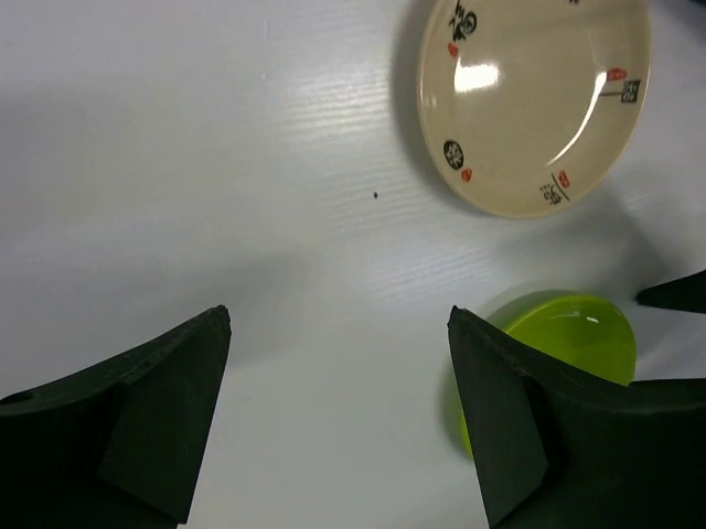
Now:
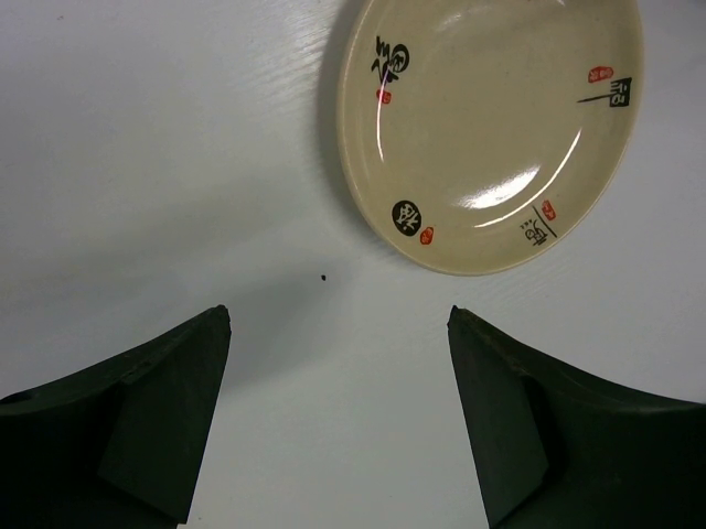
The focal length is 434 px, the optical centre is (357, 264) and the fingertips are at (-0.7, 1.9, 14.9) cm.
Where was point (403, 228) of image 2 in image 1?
[450, 161]
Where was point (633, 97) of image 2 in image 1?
[640, 96]
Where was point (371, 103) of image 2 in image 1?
[443, 52]
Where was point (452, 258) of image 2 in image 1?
[485, 198]
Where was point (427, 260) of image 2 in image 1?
[466, 193]
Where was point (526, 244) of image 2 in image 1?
[544, 202]
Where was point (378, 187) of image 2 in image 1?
[438, 123]
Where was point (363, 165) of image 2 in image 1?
[431, 97]
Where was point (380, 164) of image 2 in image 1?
[442, 104]
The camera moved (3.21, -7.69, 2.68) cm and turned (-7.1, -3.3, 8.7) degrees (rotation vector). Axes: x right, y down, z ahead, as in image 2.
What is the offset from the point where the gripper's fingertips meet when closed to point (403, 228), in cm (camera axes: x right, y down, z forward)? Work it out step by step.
In image 1: (450, 161)
Lens distortion: small
Corrected for the turn = (450, 161) rotated by (7.1, 3.3, -8.7) degrees = (459, 85)
Parallax in y = 85 - 228 = -143 px
Pixels from centre = 85 - 264 = -179 px
Depth = (focal length * move down - pixels from centre * move ahead) / parallax = (434 * (-7.69) - (-179) * 2.68) / (-143) = (-3337.46 - (-479.72)) / (-143) = -2857.74 / (-143) = 20.0 cm
Right of the camera = (x - centre x) * depth / focal length = (403 - 357) * 20.0 / 434 = 2.1 cm
Down from the camera = (y - centre y) * depth / focal length = (228 - 264) * 20.0 / 434 = -1.7 cm
From the fingertips = (right, down, depth) - fingertips = (2.1, -1.7, 20.0) - (-0.7, 1.9, 14.9) = (2.8, -3.6, 5.1) cm
Between the fingers? no
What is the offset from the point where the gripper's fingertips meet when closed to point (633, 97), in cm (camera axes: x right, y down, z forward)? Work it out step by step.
In image 1: (640, 96)
Lens distortion: small
Corrected for the turn = (640, 96) rotated by (7.1, 3.3, -8.7) degrees = (661, -26)
Parallax in y = -26 - 97 = -123 px
Pixels from centre = -26 - 264 = -290 px
Depth = (focal length * move down - pixels from centre * move ahead) / parallax = (434 * (-7.69) - (-290) * 2.68) / (-123) = (-3337.46 - (-777.2)) / (-123) = -2560.26 / (-123) = 20.8 cm
Right of the camera ~ 13.4 cm
Down from the camera ~ -8.1 cm
From the fingertips = (right, down, depth) - fingertips = (13.4, -8.1, 20.8) - (-0.7, 1.9, 14.9) = (14.1, -10.0, 5.9) cm
Between the fingers? no
